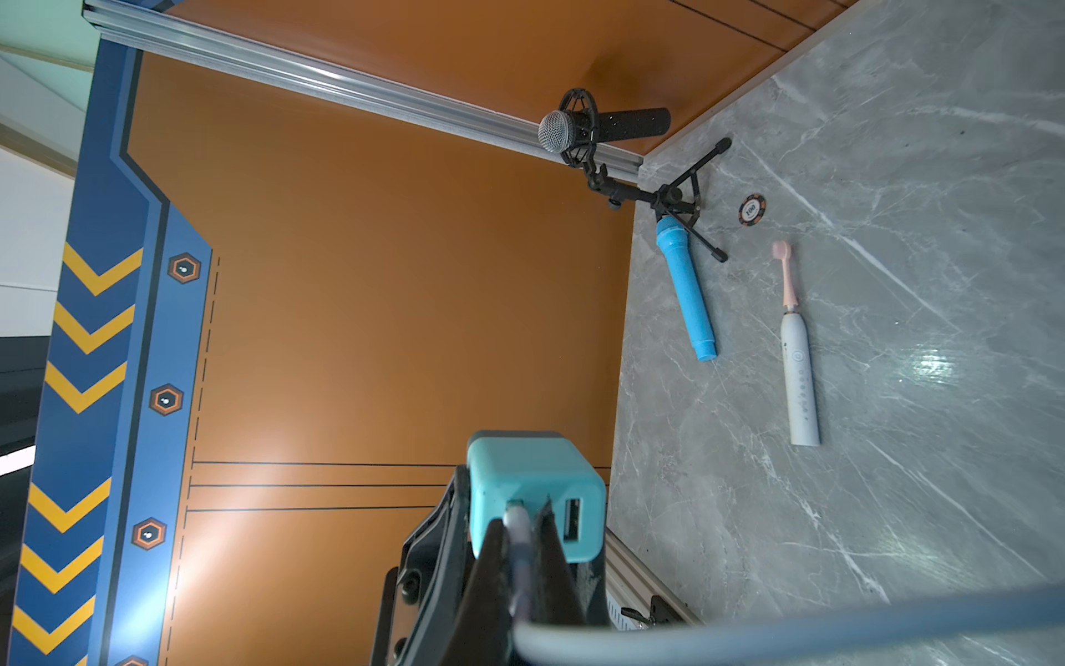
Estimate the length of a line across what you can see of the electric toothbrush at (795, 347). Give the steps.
Real span ≈ 21.6 cm
Opposite edges: (783, 240), (806, 445)
Span in the image = sqrt((806 - 783)^2 + (445 - 240)^2) = 206 px
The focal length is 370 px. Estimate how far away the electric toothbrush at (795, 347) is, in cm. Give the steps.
Distance = focal length * real span / span in the image = 370 * 21.6 / 206 = 38.8 cm
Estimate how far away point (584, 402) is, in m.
0.813
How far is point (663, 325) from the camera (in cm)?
66.0
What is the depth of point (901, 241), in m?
0.346
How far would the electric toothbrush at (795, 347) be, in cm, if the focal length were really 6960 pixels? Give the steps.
Distance = focal length * real span / span in the image = 6960 * 21.6 / 206 = 729.8 cm
